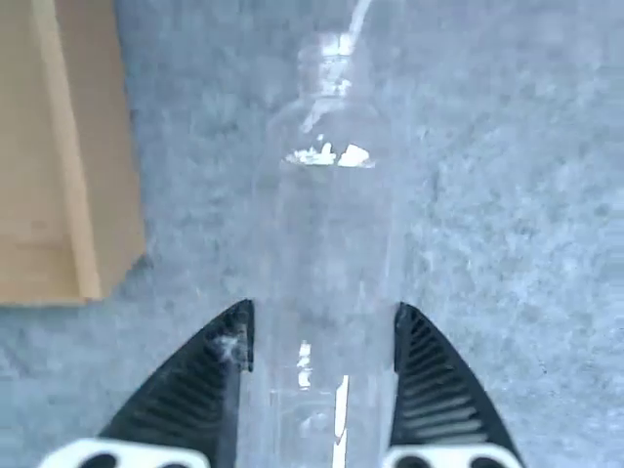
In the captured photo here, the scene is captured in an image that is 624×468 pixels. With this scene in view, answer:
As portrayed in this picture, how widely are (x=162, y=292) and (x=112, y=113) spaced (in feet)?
0.227

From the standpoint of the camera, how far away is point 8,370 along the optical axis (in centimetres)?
18.7

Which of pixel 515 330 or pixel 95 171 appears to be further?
pixel 515 330

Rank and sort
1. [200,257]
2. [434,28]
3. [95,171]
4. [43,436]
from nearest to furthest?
[95,171]
[434,28]
[200,257]
[43,436]

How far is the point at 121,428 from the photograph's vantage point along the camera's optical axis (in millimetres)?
80

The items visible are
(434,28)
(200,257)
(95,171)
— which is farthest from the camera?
(200,257)

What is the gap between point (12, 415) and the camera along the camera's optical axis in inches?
7.69

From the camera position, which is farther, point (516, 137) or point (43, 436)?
point (43, 436)

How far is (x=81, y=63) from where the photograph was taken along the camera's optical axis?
0.117 m

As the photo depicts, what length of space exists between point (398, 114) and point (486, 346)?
0.320 feet

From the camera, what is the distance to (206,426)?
0.084 metres

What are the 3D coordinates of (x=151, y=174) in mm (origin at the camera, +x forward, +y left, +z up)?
(159, 57, 21)

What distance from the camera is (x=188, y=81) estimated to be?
0.491ft

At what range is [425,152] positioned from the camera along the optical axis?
154mm

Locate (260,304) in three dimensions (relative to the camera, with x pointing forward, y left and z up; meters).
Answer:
(0.162, 0.019, -0.026)

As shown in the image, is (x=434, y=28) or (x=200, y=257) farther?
(x=200, y=257)

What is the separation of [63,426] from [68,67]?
160 millimetres

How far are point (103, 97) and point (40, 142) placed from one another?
0.043 m

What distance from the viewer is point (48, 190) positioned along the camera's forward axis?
0.161m

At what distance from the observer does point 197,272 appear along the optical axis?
0.555 ft

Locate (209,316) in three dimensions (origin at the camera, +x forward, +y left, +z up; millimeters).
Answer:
(175, 40, -32)

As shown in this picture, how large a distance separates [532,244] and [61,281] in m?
0.163

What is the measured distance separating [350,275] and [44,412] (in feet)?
0.490
